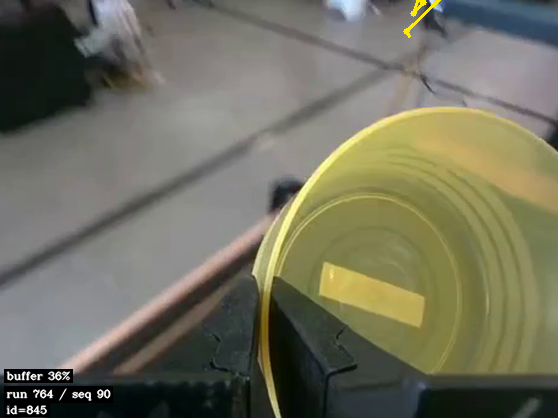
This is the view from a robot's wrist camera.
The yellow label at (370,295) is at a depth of 156 mm.
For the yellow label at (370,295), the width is 14 mm.
